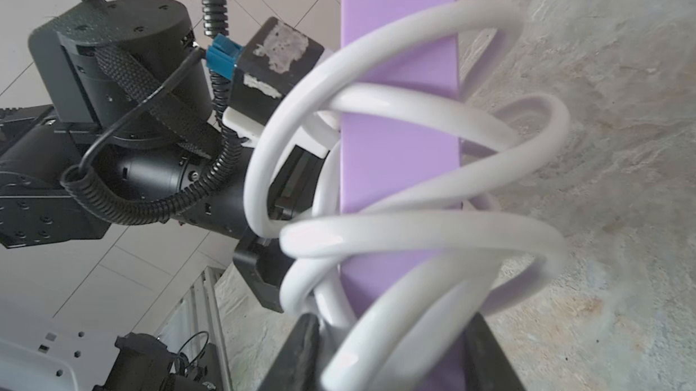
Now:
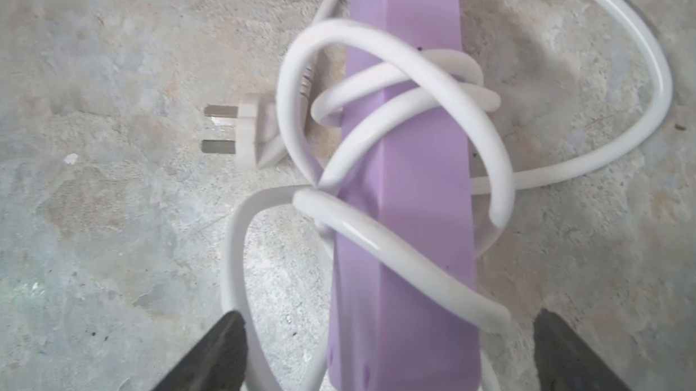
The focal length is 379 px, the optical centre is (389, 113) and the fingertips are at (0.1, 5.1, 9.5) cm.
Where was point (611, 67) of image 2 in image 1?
[666, 263]
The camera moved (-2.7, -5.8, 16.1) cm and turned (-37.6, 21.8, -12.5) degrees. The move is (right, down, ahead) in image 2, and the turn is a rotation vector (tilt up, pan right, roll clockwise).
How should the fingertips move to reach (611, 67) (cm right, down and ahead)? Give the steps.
In image 1: (666, 263)
Lens distortion: small
With the camera's turn undone = (666, 263) rotated by (37.6, -21.8, 12.5) degrees = (470, 32)
Shift in x = 470 − 611 = -141 px
Pixels from centre = 470 − 389 = 81 px
Depth = (focal length × move right − pixels from centre × move ahead) ÷ shift = (379 × (-2.7) − 81 × 16.1) ÷ (-141) = (-1023.3 − 1304.1) ÷ (-141) = -2327.4 ÷ (-141) = 16.5 cm
Right of the camera = (x − centre x) × depth ÷ focal length = (611 − 389) × 16.5 ÷ 379 = 9.7 cm
Down from the camera = (y − centre y) × depth ÷ focal length = (67 − 113) × 16.5 ÷ 379 = -2.0 cm
From the fingertips = (right, down, depth) − fingertips = (9.7, -2.0, 16.5) − (0.1, 5.1, 9.5) = (9.6, -7.1, 7.0) cm
Would the fingertips close on that exact spot? no
